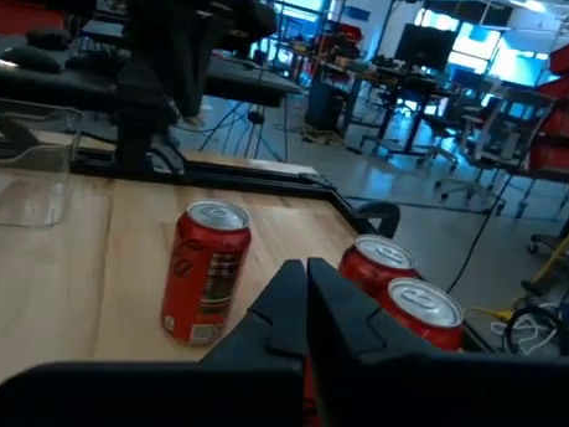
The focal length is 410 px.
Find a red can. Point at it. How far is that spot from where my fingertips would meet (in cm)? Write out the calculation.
Where the fingertips would meet: at (296, 274), depth ≈ 10.9 cm
Red can: at (212, 232), depth ≈ 32.2 cm
Forward = object depth − fingertip depth = 32.2 − 10.9 = 21.3 cm
Right of the fingertips ≈ -4.6 cm
Down from the fingertips ≈ 0.3 cm
Total distance = √(forward² + right² + down²) = √(21.3² + (-4.6)² + 0.3²) = 21.8 cm
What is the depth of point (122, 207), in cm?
56.5
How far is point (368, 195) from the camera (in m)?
3.390
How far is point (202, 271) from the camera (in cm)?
32.9
